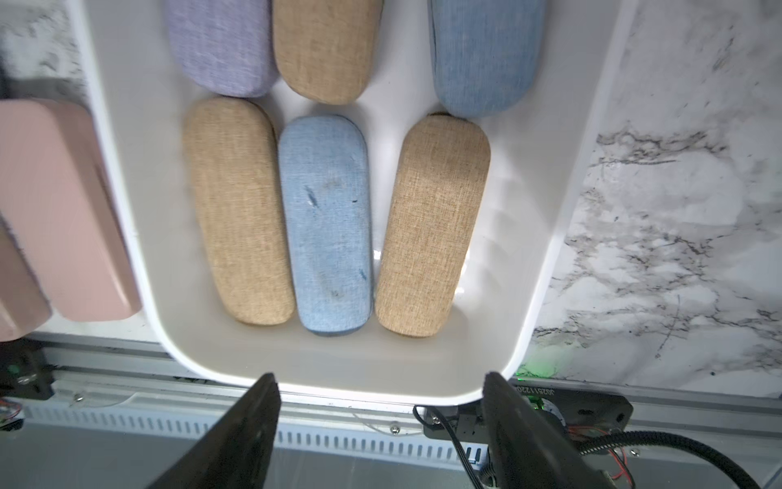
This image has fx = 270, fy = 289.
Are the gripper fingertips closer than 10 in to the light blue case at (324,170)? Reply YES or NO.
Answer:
YES
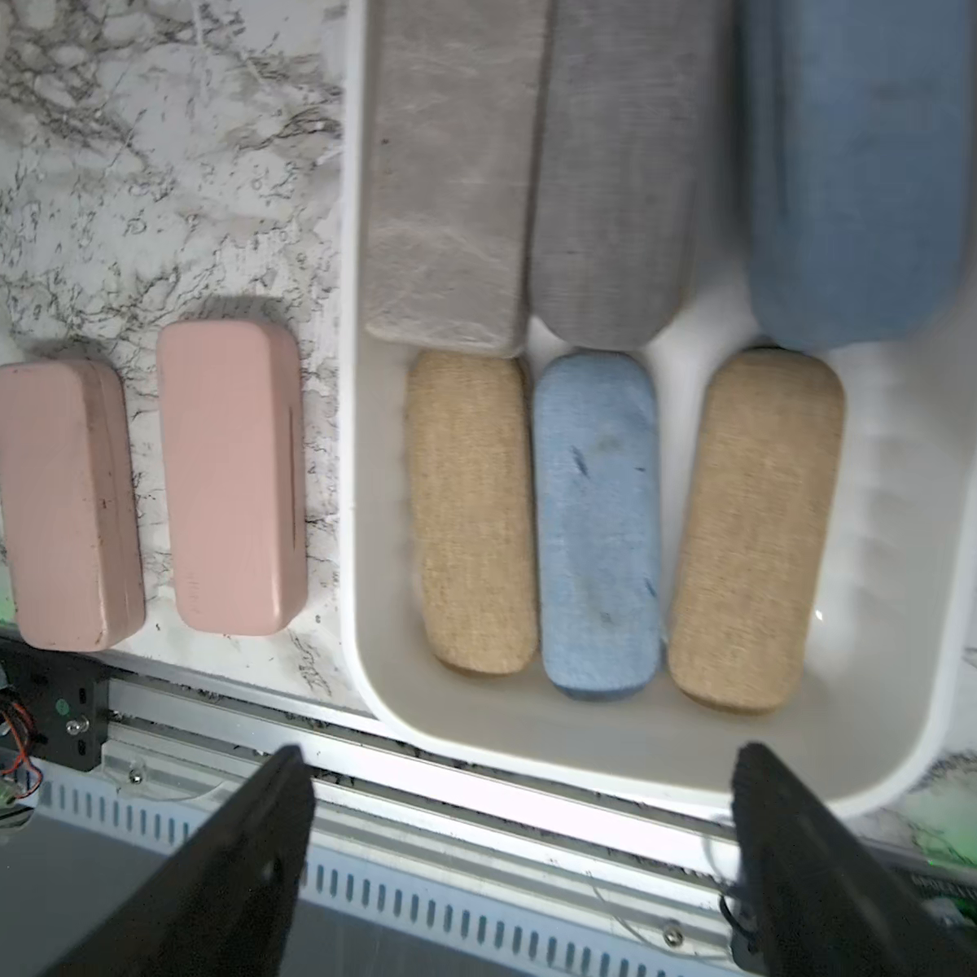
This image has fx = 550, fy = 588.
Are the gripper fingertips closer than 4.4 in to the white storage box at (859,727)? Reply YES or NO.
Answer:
NO
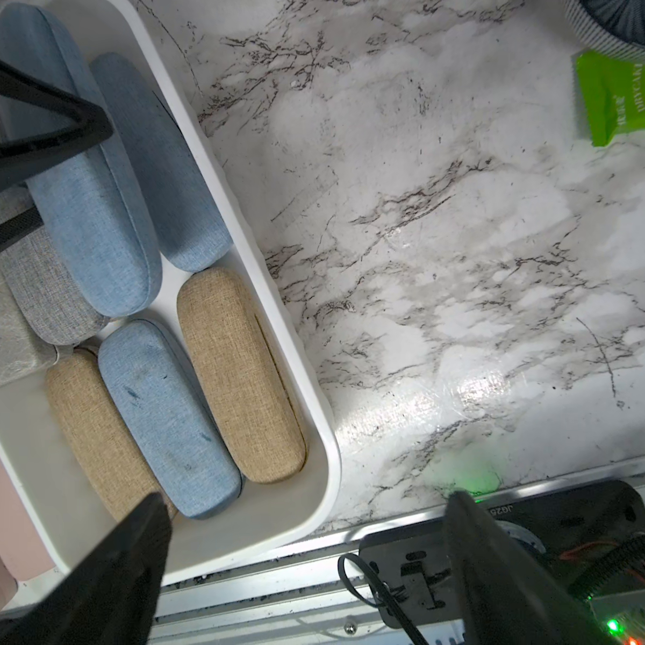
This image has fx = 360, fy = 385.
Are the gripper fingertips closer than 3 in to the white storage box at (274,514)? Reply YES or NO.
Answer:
NO
